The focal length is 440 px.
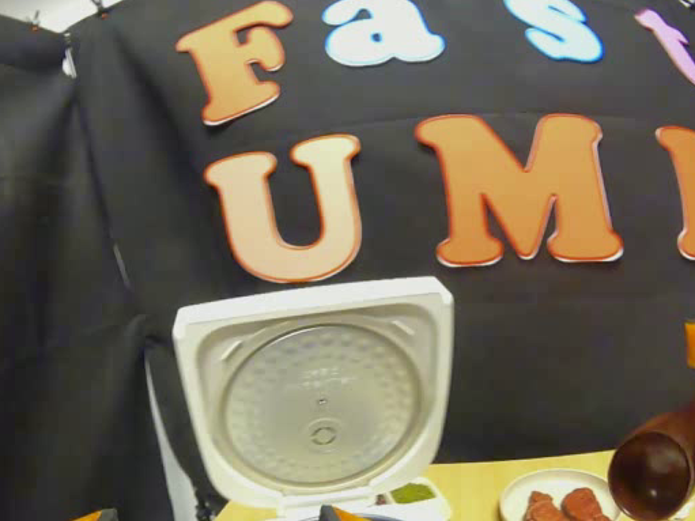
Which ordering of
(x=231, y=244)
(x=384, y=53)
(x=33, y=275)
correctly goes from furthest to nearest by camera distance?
(x=231, y=244) > (x=384, y=53) > (x=33, y=275)

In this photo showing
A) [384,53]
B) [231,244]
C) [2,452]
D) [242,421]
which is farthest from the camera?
[231,244]

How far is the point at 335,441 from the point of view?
37.7 cm

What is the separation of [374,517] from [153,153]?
3.145ft

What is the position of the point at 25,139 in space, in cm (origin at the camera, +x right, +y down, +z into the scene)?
(-66.4, -34.9, 73.5)

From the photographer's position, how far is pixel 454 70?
2.519ft

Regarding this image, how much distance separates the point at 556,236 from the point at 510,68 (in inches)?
14.47

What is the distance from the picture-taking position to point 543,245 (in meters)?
0.75

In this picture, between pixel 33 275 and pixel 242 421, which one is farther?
pixel 33 275

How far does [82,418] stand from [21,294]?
1.058 ft

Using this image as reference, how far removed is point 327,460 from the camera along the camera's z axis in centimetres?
38.1

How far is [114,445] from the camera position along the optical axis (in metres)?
0.77

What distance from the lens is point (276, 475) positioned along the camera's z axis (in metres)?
0.38

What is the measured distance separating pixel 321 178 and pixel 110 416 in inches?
28.93

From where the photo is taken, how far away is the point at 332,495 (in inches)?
15.18

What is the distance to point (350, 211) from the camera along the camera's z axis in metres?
0.84

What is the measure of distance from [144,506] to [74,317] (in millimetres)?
593

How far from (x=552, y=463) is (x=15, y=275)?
1081 millimetres

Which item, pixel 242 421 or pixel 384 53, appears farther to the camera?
pixel 384 53

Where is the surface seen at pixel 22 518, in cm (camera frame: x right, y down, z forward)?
(-54.5, 50.8, 46.8)

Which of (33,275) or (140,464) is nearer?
(33,275)

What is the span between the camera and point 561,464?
654 mm

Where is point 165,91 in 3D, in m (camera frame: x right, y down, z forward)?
(-0.396, -0.485, 0.922)
